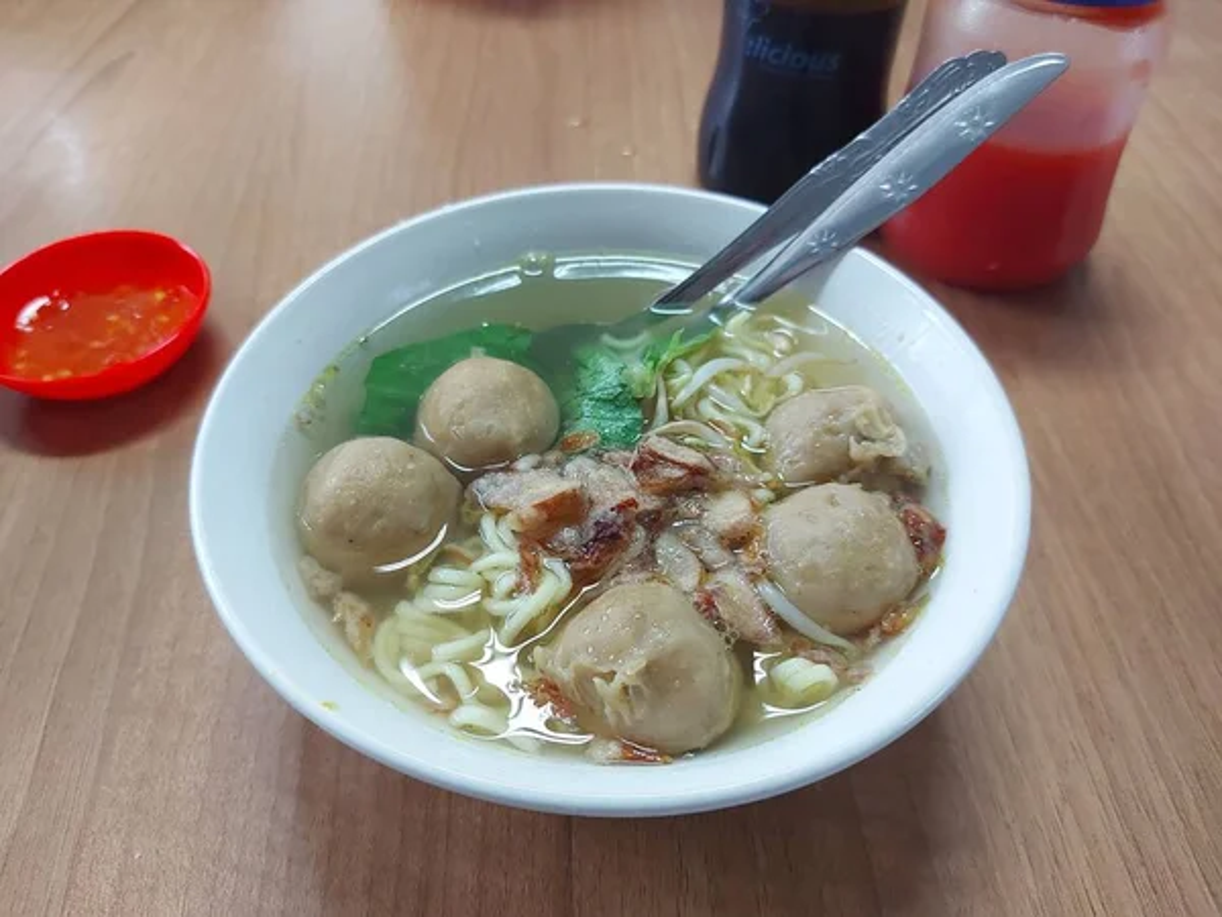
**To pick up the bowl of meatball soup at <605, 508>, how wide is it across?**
About 17.9 centimetres across.

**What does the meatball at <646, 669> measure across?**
3.6 centimetres or so.

